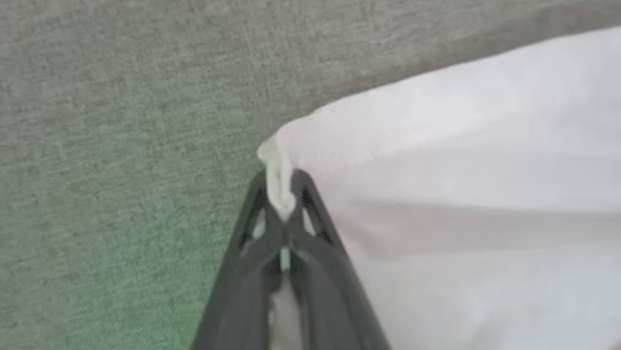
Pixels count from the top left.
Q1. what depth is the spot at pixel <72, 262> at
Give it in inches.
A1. About 4.6 in

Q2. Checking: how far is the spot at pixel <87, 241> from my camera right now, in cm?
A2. About 11.6 cm

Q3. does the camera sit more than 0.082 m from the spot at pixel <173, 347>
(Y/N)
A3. Y

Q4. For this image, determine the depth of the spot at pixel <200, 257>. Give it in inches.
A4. About 4.6 in

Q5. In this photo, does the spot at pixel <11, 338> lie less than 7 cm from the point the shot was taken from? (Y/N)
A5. N

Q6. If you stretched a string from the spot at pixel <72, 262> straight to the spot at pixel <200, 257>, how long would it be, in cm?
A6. About 3.7 cm

